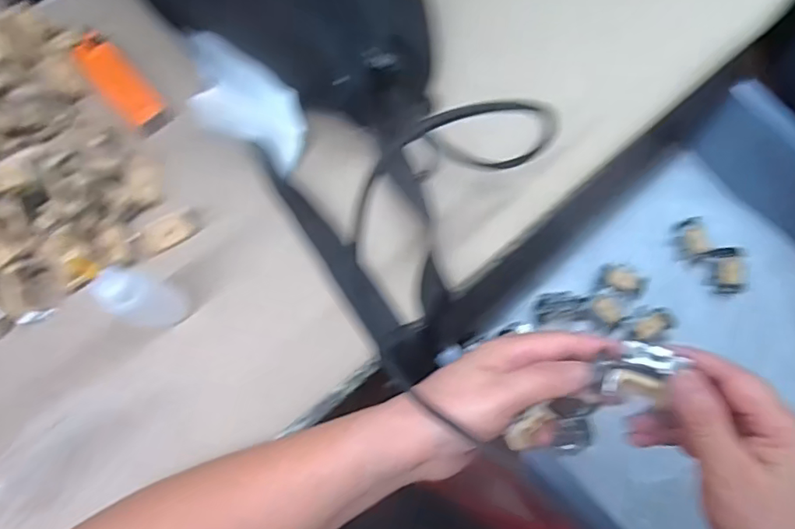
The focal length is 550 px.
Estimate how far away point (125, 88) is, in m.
0.36
